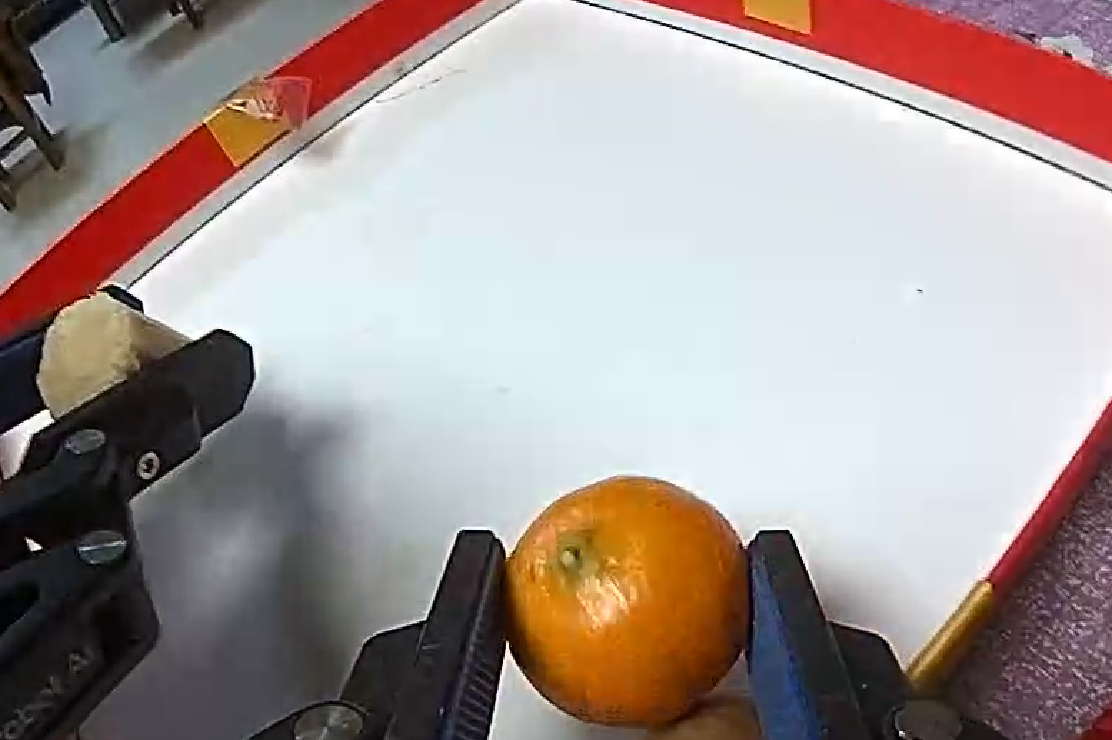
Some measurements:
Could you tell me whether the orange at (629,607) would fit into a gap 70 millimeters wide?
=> yes
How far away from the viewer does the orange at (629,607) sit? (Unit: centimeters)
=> 10.2 centimeters
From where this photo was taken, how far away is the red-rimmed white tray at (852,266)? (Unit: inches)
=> 7.2 inches
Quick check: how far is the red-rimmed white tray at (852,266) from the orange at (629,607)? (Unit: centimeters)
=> 10.6 centimeters
